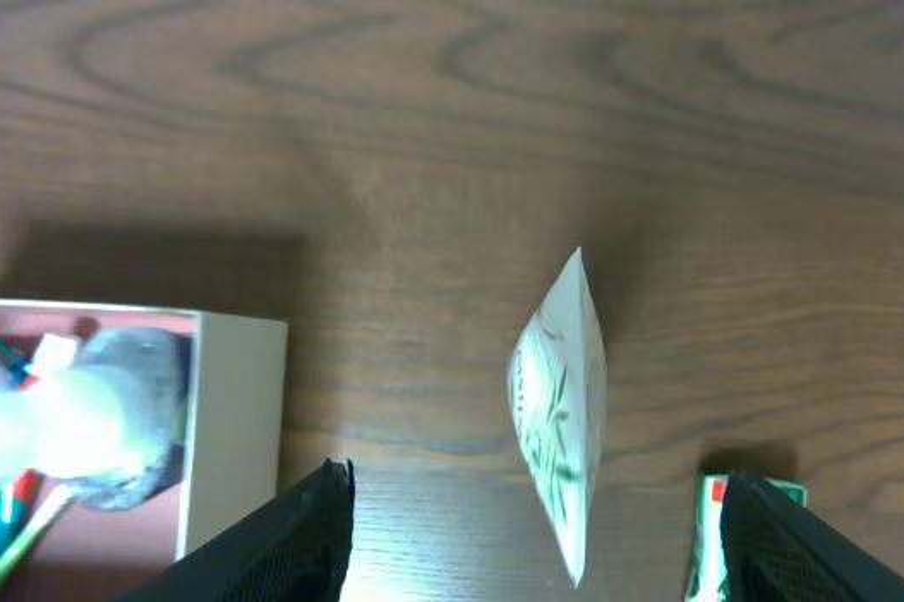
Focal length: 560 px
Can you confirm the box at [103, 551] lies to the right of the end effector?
No
